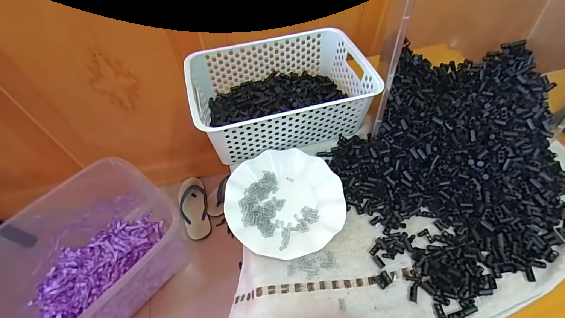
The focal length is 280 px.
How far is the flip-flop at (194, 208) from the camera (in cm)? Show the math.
Endpoints: (189, 177), (198, 240)
Real size ≈ 22.2 cm
Apparent size = √((198 - 189)² + (240 - 177)²) = 64 px
Depth = focal length × real size / apparent size = 280 × 22.2 / 64 = 97.1 cm
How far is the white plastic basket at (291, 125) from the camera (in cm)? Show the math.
Endpoints: (190, 116), (375, 69)
Real size ≈ 35.8 cm
Apparent size = √((375 - 190)² + (116 - 69)²) = 191 px
Depth = focal length × real size / apparent size = 280 × 35.8 / 191 = 52.5 cm
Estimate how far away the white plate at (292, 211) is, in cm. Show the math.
Endpoints: (224, 204), (346, 204)
Real size ≈ 19.6 cm
Apparent size = 346 - 224 = 122 px
Depth = focal length × real size / apparent size = 280 × 19.6 / 122 = 45.0 cm
